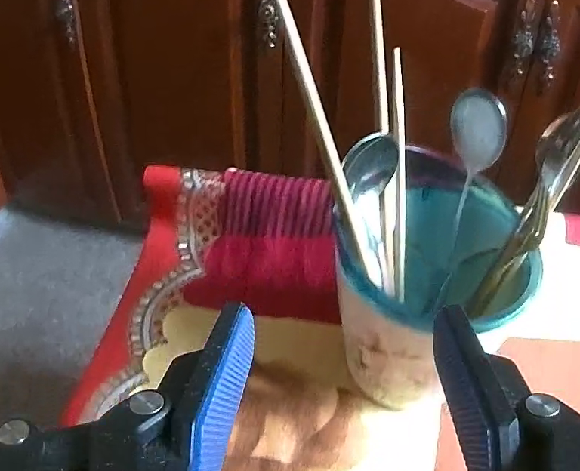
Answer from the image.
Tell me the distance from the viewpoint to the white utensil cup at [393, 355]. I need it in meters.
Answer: about 0.237m
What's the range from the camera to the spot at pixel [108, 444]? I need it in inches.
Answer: about 2.7in
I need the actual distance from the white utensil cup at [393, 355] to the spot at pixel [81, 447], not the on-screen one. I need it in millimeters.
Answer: about 191mm
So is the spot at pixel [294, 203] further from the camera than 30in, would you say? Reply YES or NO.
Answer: NO
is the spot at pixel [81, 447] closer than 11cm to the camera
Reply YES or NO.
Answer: YES
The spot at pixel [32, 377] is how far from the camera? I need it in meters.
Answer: about 0.850m
